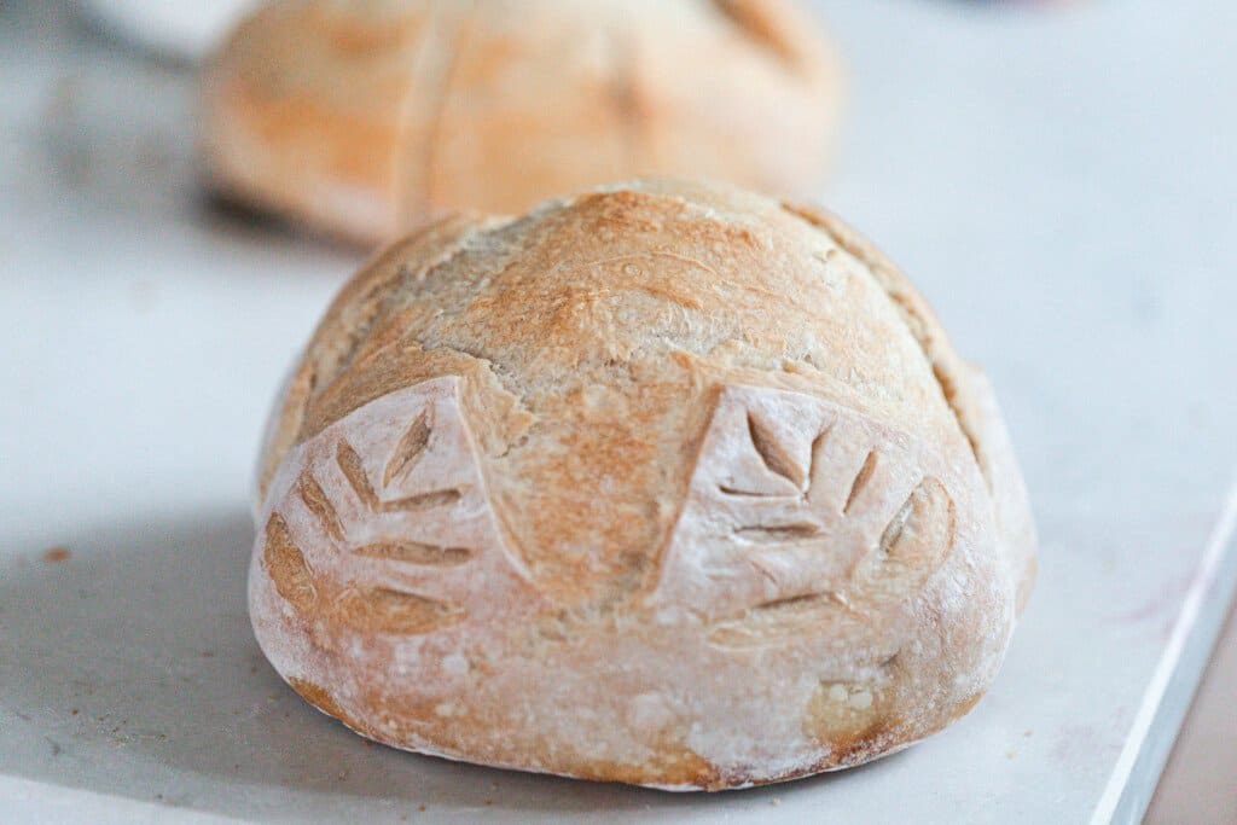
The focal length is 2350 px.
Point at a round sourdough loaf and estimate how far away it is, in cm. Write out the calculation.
Pixel: (639, 497)
Endpoints: (262, 483), (1029, 515)
Size in pixels = √((1029 − 262)² + (515 − 483)²) = 768 px
Physical size ≈ 20.0 cm
Depth = focal length × physical size ÷ size in pixels = 2350 × 20.0 ÷ 768 = 61.2 cm
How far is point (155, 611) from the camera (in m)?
0.71
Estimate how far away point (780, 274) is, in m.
0.65
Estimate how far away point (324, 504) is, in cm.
63.0
